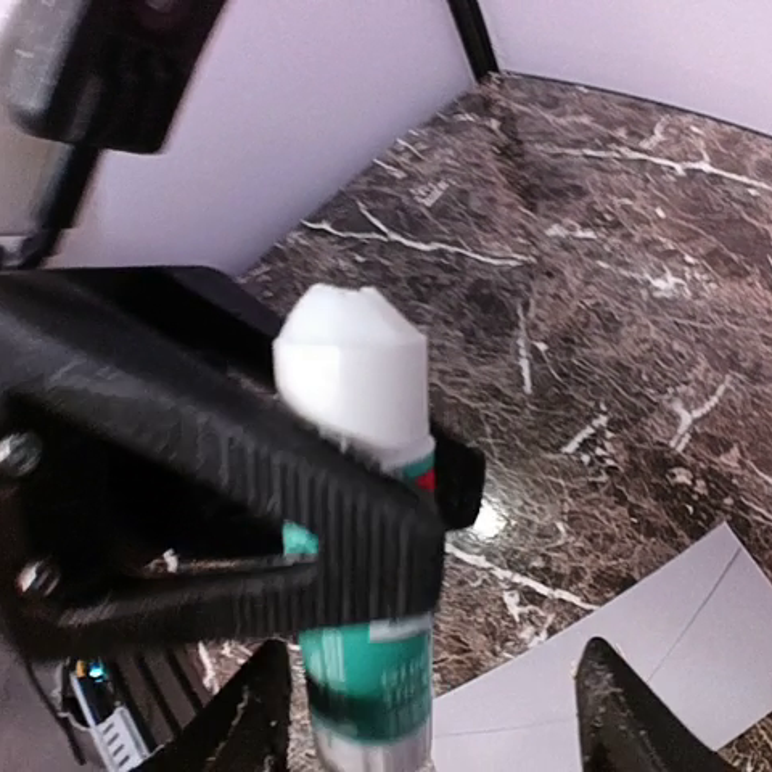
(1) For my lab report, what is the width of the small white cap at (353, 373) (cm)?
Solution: To fit around the small white cap at (353, 373), the fingers should spread 2.2 cm.
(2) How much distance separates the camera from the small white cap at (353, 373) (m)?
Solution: The estimated depth of the small white cap at (353, 373) from the camera is 0.068 m.
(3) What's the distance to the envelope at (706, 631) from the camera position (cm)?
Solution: The envelope at (706, 631) appears at a camera distance of 26.2 cm.
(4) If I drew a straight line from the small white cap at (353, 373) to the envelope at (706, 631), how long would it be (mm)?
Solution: The distance from the small white cap at (353, 373) to the envelope at (706, 631) is 289 mm.
